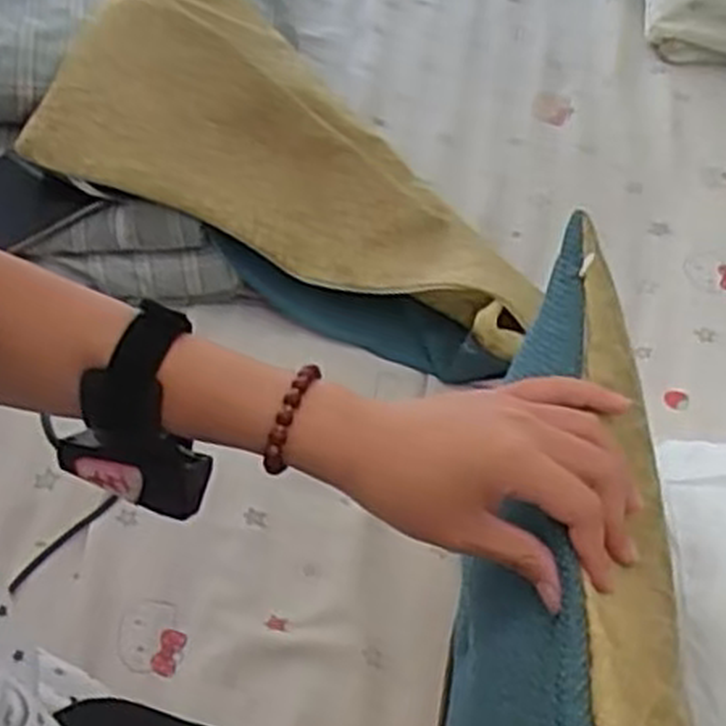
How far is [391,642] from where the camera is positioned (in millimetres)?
665

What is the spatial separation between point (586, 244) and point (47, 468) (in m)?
0.43

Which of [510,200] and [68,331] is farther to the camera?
[510,200]

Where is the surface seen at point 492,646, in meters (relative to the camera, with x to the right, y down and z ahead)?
(0.061, 0.133, 0.452)

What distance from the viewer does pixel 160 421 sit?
440 millimetres

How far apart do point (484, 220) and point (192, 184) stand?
0.997 feet

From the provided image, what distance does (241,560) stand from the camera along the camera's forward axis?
2.283 feet

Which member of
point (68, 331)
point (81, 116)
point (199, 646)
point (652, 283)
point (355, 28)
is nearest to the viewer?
point (68, 331)

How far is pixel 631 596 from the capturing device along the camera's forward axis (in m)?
0.43

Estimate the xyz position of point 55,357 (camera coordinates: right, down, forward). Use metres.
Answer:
(-0.133, -0.002, 0.425)

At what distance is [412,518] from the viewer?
0.43m

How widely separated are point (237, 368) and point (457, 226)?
462 mm

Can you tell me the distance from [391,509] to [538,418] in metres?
0.08

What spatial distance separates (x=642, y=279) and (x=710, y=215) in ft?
0.38

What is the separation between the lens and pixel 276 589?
68.5 centimetres

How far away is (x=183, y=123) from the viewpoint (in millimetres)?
805

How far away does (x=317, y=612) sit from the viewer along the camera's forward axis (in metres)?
0.68

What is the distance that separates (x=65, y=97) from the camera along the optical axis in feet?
2.58

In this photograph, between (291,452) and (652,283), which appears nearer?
(291,452)

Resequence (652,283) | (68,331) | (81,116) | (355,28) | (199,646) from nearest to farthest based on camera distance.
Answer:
(68,331), (199,646), (81,116), (652,283), (355,28)

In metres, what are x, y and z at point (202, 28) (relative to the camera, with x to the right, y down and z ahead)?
(-0.136, -0.283, 0.844)

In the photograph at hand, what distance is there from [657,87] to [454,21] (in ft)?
0.80

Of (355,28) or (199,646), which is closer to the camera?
(199,646)
